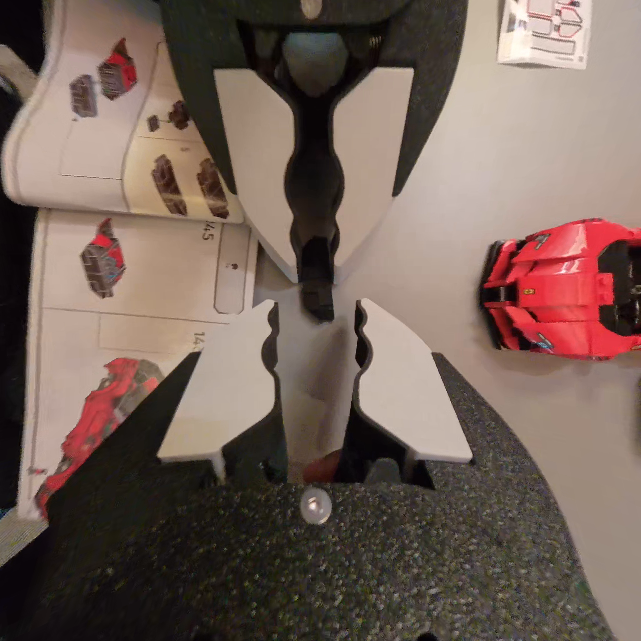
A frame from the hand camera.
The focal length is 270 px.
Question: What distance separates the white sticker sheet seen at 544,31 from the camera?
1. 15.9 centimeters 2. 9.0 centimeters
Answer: 1

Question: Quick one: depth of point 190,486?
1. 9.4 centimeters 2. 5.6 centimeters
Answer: 2

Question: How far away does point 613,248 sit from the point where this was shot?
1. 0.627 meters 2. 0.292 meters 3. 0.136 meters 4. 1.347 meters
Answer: 3

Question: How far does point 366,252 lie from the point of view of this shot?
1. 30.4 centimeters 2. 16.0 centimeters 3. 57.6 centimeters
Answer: 2

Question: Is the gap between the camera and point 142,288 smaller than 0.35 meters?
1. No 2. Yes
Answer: 2

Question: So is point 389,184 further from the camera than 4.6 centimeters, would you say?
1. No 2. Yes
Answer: 2

